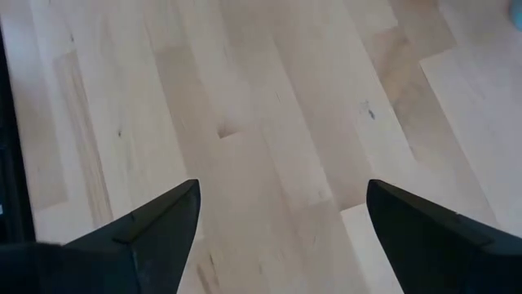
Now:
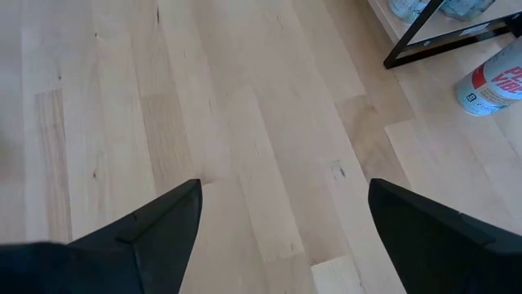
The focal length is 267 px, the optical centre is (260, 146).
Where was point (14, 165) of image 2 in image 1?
[46, 130]
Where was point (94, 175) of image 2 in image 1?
[119, 134]
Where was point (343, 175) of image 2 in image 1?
[373, 117]
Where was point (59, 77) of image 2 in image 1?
[72, 39]
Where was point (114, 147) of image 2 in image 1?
[134, 105]
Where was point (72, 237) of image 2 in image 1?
[107, 193]
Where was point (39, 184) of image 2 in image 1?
[70, 146]
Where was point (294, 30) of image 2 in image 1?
out of view
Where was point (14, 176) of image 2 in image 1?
[47, 140]
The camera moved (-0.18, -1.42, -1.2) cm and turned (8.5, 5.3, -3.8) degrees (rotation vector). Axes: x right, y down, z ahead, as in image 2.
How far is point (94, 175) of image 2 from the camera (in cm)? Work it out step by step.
Match in image 1: (119, 134)
Lens distortion: small
Corrected for the turn = (119, 134) rotated by (-8.5, -5.3, 3.8) degrees = (85, 163)
Shift in y = 163 − 175 = -12 px
Pixels from centre = 163 − 146 = 17 px
Depth = (focal length × move down − pixels from centre × move ahead) ÷ shift = (267 × (-1.42) − 17 × (-1.2)) ÷ (-12) = (-379.14 − (-20.4)) ÷ (-12) = -358.74 ÷ (-12) = 29.9 cm
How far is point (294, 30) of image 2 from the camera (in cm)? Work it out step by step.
Match in image 1: out of view, so can't triangulate
Depth ≈ 37.3 cm
